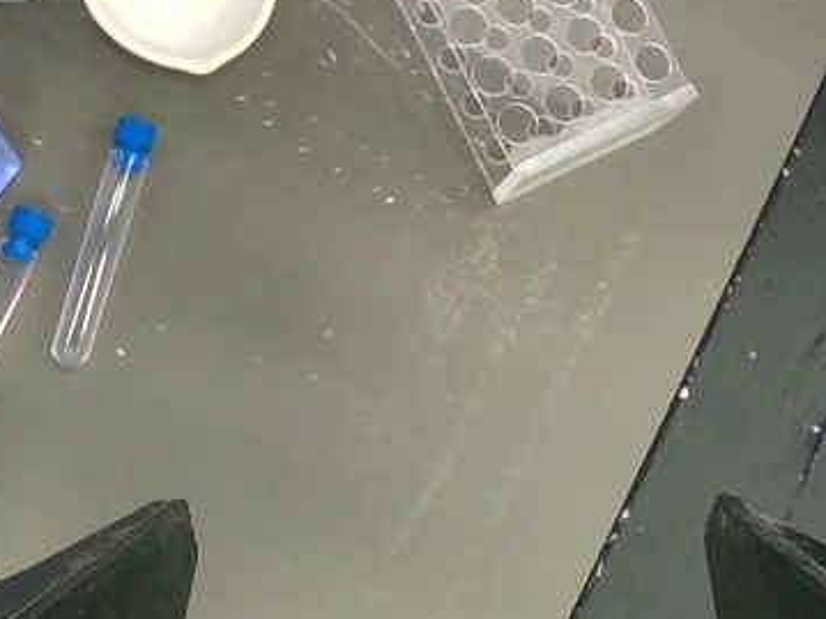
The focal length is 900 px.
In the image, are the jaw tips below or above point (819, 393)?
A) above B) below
B

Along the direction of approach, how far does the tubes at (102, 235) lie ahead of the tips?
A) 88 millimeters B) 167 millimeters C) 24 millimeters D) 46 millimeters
B

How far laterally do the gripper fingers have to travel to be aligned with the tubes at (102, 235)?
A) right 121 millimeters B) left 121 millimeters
B

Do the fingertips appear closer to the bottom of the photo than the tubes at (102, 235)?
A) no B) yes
B

